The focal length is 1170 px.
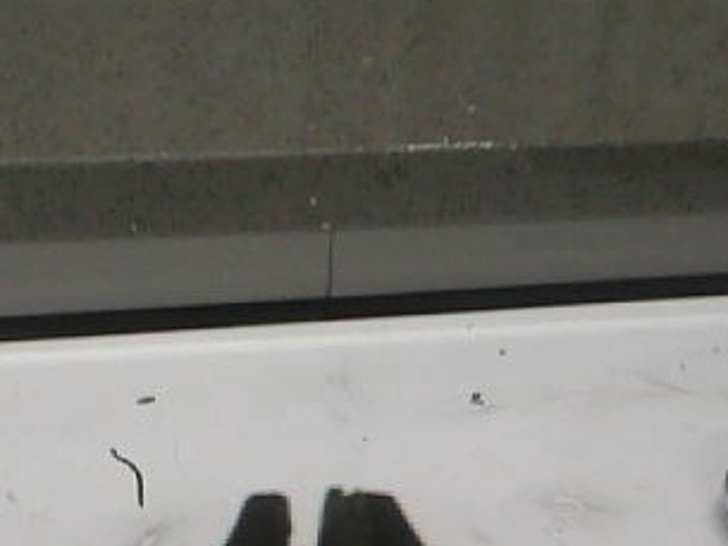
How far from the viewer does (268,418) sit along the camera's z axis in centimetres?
50.5

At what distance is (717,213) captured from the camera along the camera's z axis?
0.562m

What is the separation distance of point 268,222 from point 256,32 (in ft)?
0.398

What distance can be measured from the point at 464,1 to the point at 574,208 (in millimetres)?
153

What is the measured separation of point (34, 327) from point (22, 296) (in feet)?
0.066

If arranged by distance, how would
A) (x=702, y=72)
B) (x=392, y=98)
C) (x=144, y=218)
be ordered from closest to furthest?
(x=144, y=218), (x=392, y=98), (x=702, y=72)

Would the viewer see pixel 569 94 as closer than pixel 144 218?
No

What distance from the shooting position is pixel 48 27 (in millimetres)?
581

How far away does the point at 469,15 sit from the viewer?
62.1 cm

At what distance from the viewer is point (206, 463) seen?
48.1 cm

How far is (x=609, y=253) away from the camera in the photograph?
1.870 ft

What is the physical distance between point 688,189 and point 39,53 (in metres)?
0.312

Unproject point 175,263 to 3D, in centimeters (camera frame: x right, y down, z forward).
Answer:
(-8.6, -0.4, 53.0)

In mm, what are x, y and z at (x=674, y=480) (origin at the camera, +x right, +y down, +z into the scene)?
(129, 86, 489)

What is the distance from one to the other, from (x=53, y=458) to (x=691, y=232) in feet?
1.031

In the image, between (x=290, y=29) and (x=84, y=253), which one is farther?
(x=290, y=29)

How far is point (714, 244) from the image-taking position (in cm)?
57.8

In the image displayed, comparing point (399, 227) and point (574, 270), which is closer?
point (399, 227)

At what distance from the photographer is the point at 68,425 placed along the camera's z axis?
1.616 ft

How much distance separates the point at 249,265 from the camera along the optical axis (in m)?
0.538

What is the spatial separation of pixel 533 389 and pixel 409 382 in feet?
0.185

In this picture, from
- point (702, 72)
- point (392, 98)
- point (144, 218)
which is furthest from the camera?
point (702, 72)

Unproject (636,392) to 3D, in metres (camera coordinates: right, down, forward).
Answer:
(0.123, 0.054, 0.534)
